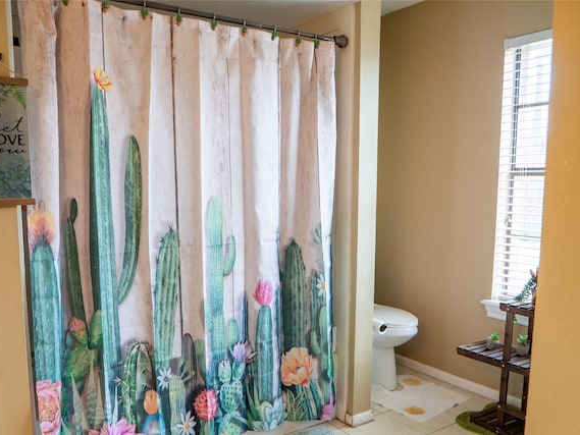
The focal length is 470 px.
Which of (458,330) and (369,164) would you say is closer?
(369,164)

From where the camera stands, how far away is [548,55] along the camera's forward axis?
257cm

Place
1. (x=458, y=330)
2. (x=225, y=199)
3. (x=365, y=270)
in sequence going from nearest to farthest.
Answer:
(x=225, y=199), (x=365, y=270), (x=458, y=330)

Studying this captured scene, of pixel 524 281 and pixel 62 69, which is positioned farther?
pixel 524 281

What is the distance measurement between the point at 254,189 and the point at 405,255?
1.56 m

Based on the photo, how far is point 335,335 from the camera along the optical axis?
2567mm

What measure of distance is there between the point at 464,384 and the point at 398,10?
8.33ft

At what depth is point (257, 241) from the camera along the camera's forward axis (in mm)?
2244

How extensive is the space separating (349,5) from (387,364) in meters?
2.11

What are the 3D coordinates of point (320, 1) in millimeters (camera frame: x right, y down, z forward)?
(152, -1072, 2354)

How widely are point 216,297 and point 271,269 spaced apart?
12.2 inches

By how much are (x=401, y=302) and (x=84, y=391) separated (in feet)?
7.34

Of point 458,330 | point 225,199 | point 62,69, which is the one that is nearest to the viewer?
point 62,69

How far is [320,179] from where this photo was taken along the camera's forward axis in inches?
93.7

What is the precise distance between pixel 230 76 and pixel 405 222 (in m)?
1.74

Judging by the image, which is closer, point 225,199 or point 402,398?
point 225,199

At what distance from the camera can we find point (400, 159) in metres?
3.34

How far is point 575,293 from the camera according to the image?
103 centimetres

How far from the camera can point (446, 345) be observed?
10.2 ft

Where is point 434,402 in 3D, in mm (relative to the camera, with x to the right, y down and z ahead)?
(864, 1107, 2822)

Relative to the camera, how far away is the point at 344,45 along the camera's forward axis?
2.44m

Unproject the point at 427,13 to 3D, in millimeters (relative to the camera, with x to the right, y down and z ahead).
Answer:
(909, -1346, 3122)

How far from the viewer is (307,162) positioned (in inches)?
93.4
